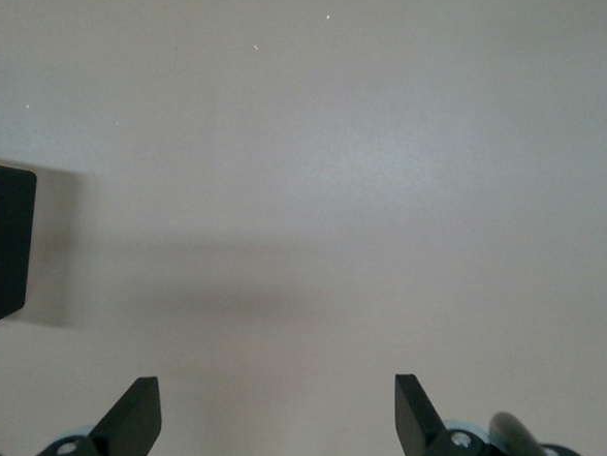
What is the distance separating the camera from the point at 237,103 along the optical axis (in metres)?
0.601

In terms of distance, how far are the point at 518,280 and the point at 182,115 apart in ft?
1.890

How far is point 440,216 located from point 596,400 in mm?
396

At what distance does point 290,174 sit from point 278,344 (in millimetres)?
270

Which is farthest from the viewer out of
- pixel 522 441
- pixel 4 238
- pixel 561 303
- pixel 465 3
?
pixel 561 303

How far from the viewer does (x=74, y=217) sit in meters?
0.623

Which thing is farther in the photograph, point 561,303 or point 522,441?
point 561,303

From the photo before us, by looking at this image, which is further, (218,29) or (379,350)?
(379,350)

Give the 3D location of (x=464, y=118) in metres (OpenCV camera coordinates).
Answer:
(0.239, -0.163, 0.595)

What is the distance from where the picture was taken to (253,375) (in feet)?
2.103

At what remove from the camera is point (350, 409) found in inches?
25.32

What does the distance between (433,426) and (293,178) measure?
0.516 m

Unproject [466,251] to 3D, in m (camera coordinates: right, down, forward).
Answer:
(0.251, 0.037, 0.614)

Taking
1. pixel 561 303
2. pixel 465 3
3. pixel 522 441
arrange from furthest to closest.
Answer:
pixel 561 303 > pixel 465 3 > pixel 522 441

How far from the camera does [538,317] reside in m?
0.621

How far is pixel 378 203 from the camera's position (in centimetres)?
61.0

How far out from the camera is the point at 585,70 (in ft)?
1.918

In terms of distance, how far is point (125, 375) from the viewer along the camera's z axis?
0.646 meters

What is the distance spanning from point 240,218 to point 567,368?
572 mm

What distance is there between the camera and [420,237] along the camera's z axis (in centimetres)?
61.4

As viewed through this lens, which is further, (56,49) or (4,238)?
(56,49)

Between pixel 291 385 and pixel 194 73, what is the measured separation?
506 mm

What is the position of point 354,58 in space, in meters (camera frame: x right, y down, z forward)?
(0.075, -0.249, 0.591)
